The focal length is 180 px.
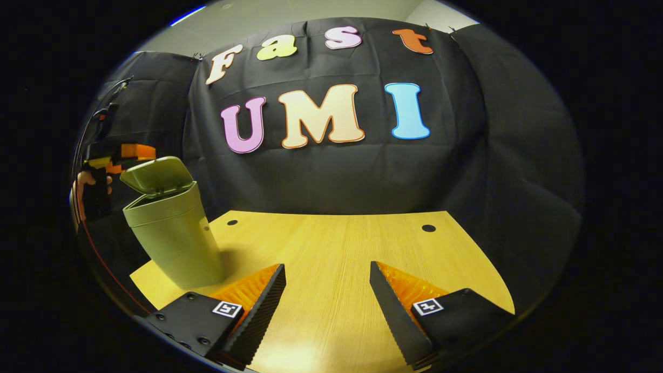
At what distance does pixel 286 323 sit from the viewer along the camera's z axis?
0.211 metres

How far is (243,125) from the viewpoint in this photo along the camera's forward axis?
0.708 m

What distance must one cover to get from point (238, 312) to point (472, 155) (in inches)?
34.13

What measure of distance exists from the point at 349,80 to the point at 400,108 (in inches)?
9.53

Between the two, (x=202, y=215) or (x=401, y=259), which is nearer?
(x=202, y=215)

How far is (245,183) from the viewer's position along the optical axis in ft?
2.536

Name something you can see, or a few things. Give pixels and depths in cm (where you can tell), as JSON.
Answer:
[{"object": "pale green desktop bin", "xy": [174, 236], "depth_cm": 22.6}, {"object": "red cable", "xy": [96, 251]}, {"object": "wooden table", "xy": [339, 260], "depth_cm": 40.2}]

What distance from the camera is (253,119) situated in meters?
0.694

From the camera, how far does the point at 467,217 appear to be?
638 mm

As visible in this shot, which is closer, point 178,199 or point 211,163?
point 178,199

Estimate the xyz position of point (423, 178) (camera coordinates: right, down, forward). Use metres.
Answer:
(0.360, -0.041, 0.637)

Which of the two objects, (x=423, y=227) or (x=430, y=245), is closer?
(x=430, y=245)

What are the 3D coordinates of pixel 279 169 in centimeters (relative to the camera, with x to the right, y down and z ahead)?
(-21.8, -8.4, 72.8)

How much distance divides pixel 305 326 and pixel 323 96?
0.803 meters

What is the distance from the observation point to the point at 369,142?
643 mm

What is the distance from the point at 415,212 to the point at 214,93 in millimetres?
1200

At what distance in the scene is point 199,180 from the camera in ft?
2.518

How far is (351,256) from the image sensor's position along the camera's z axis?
0.416 meters
